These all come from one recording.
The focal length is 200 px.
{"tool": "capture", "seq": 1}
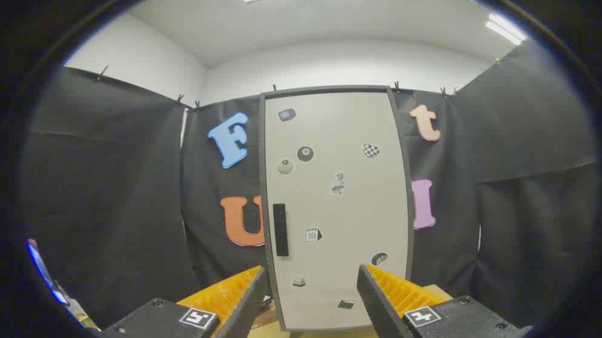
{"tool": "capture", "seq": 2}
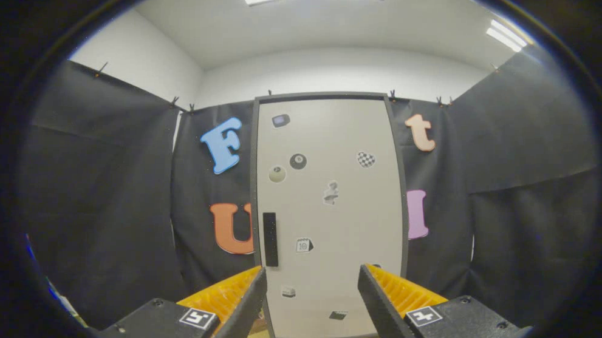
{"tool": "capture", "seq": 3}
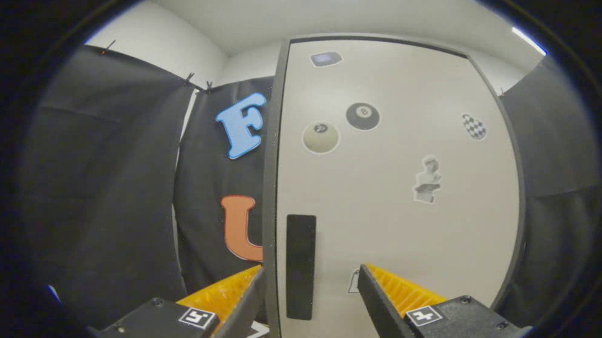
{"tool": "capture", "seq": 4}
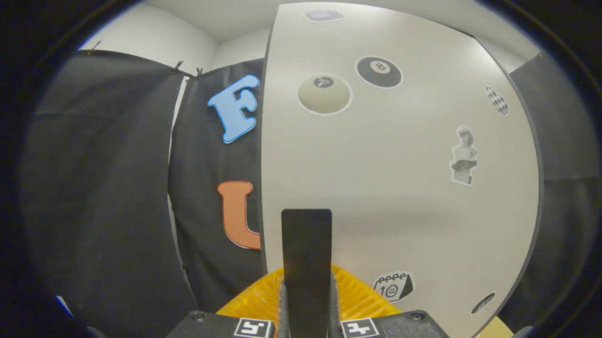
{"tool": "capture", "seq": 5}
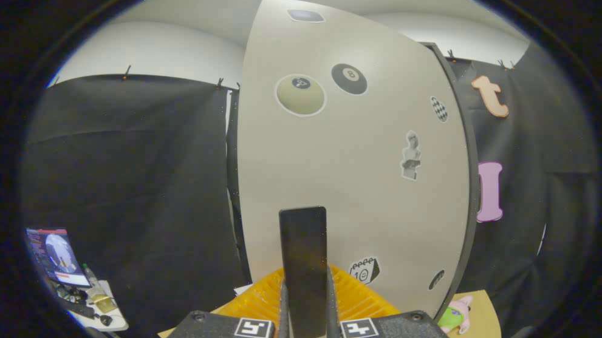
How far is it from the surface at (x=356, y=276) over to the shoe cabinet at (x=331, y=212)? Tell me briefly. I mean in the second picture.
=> Just about 19.8 cm.
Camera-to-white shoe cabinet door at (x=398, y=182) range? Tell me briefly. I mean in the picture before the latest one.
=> Depth: 14.9 cm.
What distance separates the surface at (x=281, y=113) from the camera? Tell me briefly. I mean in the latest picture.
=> Depth: 16.2 cm.
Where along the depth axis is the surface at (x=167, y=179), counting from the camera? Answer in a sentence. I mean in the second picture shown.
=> That's 112.6 cm.
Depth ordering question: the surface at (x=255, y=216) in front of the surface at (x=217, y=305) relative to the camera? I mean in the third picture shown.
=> No.
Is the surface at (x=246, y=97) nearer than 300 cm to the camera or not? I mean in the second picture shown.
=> Yes.
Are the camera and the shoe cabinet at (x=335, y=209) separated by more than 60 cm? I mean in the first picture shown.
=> No.
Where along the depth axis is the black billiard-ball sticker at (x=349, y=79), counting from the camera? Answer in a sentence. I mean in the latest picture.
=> I'd estimate 17.7 cm.
